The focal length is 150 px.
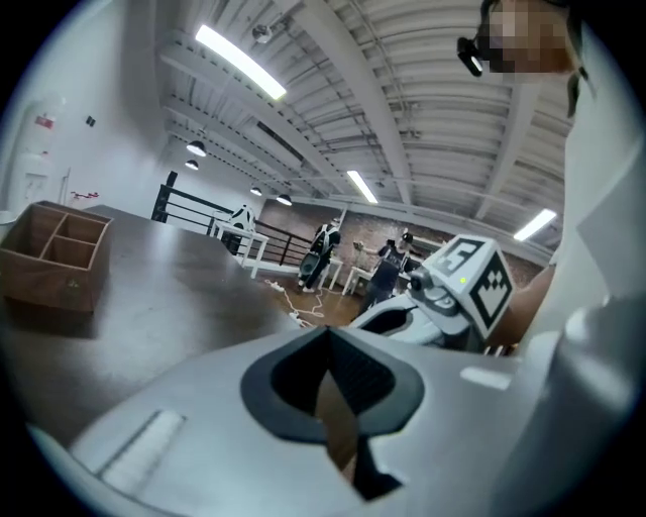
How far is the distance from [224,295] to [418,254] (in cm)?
342.7

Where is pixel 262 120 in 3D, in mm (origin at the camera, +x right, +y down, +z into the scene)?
(-1083, -2329, 2058)

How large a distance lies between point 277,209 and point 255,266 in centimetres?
364.6

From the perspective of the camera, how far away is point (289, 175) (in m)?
4.447

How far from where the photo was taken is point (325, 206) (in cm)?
486.4

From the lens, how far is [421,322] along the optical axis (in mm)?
127

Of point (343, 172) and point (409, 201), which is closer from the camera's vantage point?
point (409, 201)

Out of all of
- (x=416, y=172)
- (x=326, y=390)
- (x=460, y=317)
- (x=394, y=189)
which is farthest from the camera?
(x=394, y=189)

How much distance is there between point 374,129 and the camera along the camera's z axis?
5.163 ft

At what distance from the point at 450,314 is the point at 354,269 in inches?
153.60

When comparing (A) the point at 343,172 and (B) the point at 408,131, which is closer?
(B) the point at 408,131

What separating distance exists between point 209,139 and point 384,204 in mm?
5914

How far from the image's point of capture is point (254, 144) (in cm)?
340.8

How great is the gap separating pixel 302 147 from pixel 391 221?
9.434 ft

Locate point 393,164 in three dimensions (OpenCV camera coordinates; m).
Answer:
(1.118, -1.462, 2.163)

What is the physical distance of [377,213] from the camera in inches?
164.19

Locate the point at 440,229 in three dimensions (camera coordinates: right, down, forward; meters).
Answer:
(2.831, -0.577, 3.183)

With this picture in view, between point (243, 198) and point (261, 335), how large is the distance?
6.403 meters

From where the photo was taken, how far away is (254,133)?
2489 mm

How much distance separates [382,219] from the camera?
4.086 m

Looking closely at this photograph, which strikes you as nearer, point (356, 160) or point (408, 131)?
point (408, 131)

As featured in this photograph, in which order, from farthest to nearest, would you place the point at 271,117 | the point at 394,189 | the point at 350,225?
the point at 350,225, the point at 394,189, the point at 271,117

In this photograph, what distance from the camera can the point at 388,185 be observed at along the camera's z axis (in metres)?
3.381
